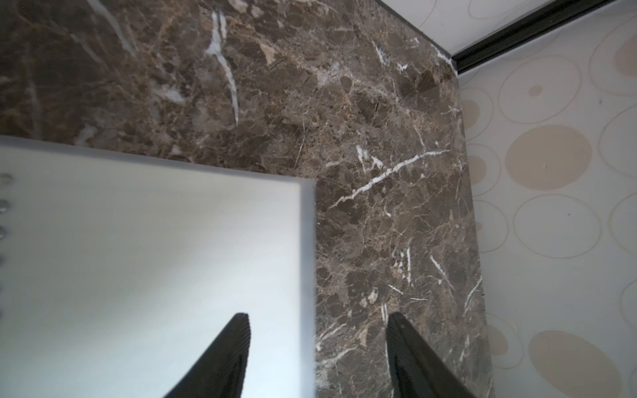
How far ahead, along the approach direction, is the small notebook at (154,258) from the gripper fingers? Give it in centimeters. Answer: About 3.0 cm.
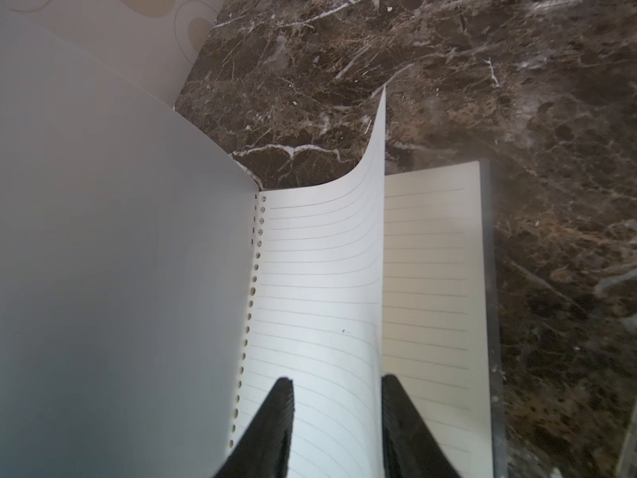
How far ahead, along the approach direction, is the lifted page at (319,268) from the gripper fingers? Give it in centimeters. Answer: About 11.6 cm.
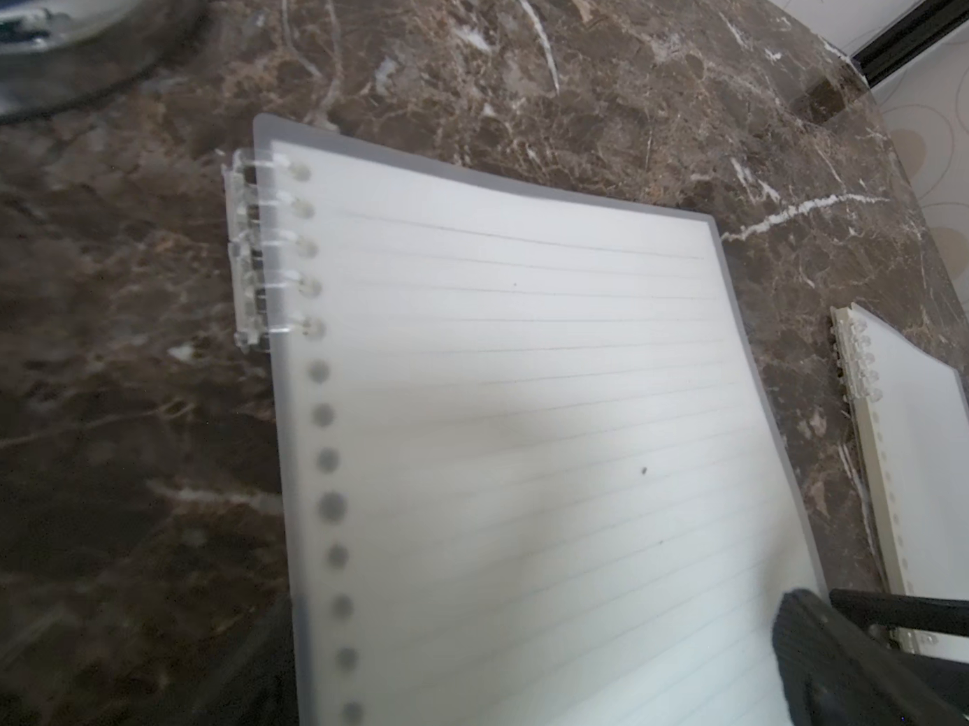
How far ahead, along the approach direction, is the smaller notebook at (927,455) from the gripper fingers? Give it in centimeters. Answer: About 15.2 cm.
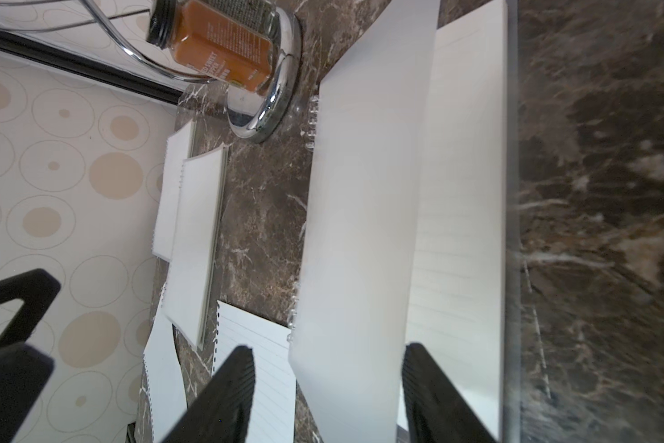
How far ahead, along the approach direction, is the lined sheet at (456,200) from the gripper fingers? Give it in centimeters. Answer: About 7.6 cm.
